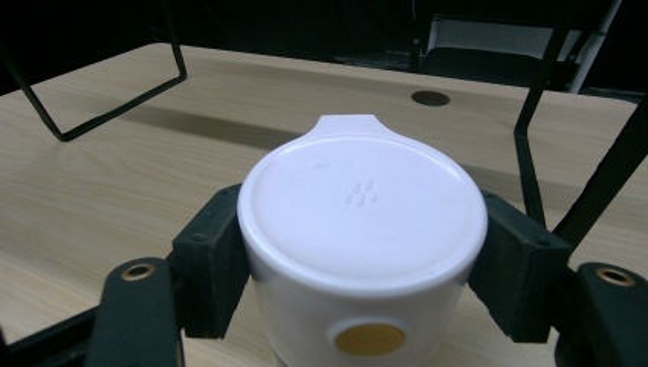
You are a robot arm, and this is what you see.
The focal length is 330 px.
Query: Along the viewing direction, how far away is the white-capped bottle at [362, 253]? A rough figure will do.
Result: About 7 centimeters
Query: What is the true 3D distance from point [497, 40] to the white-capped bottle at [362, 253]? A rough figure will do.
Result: About 171 centimeters
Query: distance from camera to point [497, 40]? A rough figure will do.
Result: About 146 centimeters
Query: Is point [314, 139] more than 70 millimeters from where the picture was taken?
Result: Yes
